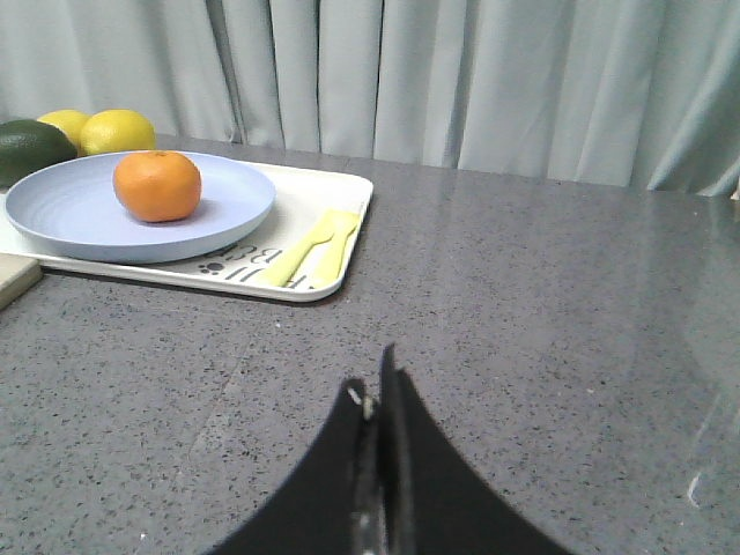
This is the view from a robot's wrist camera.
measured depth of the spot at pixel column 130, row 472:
28.5 cm.
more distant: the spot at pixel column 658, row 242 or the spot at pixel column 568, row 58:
The spot at pixel column 568, row 58.
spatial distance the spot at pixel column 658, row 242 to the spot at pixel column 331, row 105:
41.4 cm.
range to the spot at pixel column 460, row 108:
72.0 cm.
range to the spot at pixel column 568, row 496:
29.3 cm.
